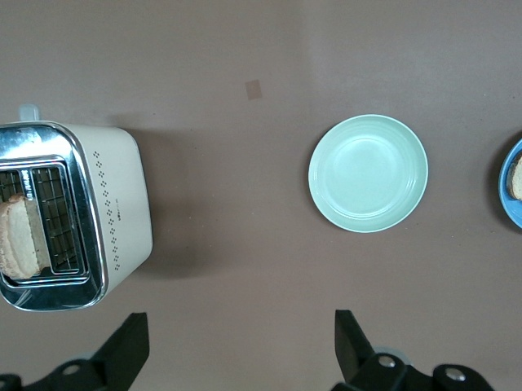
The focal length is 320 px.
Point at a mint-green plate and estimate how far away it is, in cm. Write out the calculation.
Pixel: (369, 164)
Opposite edges: (308, 173), (427, 173)
Size in pixels = 427 − 308 = 119 px
True size ≈ 20.0 cm
Distance = focal length × true size ÷ size in pixels = 320 × 20.0 ÷ 119 = 53.8 cm
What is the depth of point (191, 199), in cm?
56.9
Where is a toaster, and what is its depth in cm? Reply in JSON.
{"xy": [78, 173], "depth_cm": 38.5}
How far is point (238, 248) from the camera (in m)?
0.582
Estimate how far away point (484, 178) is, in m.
0.543
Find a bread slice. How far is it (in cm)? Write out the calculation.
Pixel: (24, 254)
Opposite edges: (25, 197), (25, 278)
Size in pixels = 278 − 197 = 81 px
True size ≈ 9.9 cm
Distance = focal length × true size ÷ size in pixels = 320 × 9.9 ÷ 81 = 39.1 cm
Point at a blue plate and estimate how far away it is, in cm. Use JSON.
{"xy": [510, 209], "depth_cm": 53.2}
